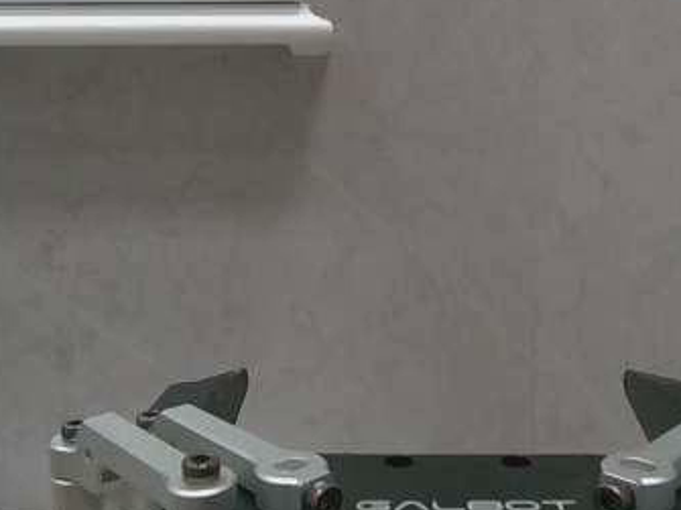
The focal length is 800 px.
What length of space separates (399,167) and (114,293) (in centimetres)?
24.4

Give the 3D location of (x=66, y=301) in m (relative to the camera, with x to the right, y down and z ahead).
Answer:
(-0.213, 0.035, 0.635)

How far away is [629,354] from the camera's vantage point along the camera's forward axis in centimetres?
65.1

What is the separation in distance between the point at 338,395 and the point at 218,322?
114 mm

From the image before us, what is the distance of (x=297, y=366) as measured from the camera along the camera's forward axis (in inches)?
25.51

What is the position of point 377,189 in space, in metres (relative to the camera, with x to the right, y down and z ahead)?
(0.029, -0.052, 0.624)

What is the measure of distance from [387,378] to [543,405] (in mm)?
134

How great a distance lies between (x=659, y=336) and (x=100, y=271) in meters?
0.457

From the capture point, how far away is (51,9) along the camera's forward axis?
0.494 meters

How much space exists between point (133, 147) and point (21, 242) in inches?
4.48

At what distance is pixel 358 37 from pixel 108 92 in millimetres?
195

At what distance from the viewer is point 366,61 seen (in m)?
0.607

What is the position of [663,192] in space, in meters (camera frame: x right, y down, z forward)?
(0.265, -0.052, 0.627)

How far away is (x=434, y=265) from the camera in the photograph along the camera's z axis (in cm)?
63.5

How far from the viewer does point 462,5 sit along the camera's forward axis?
0.600 meters

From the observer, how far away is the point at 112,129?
2.009 ft

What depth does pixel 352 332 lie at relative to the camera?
0.644 metres

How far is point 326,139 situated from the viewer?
616mm
